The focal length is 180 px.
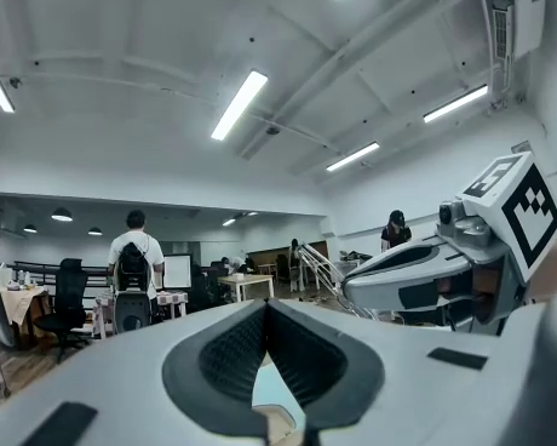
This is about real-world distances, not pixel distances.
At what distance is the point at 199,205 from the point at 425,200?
4.73 m

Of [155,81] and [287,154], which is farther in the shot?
[287,154]

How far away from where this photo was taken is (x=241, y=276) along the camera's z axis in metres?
3.21

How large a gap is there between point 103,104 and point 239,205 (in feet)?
10.32

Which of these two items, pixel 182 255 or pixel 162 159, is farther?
pixel 162 159

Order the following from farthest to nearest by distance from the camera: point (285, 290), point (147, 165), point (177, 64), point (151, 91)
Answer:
point (285, 290) > point (147, 165) > point (151, 91) > point (177, 64)

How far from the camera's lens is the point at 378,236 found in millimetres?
4399

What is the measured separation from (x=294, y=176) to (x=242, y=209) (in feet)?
6.34

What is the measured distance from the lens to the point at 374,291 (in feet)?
0.46

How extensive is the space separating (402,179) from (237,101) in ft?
13.07

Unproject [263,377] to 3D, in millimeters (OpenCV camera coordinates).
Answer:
(-37, 478, 474)

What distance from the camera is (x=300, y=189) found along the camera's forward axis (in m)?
4.92

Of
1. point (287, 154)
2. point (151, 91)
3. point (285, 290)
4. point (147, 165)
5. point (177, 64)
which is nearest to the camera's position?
point (177, 64)

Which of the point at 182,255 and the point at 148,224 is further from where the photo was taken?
the point at 148,224

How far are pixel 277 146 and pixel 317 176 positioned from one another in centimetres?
187.4

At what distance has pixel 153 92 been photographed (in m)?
2.03

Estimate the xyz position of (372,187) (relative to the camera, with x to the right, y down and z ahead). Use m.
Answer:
(2.416, -0.888, 4.410)

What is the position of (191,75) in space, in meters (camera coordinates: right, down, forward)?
(-1.191, -2.087, 1.950)

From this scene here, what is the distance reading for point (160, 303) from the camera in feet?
5.42

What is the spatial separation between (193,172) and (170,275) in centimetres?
204.6

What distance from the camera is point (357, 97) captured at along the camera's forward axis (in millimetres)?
2600

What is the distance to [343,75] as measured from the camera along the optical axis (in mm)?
2007

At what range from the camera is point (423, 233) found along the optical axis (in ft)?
11.78
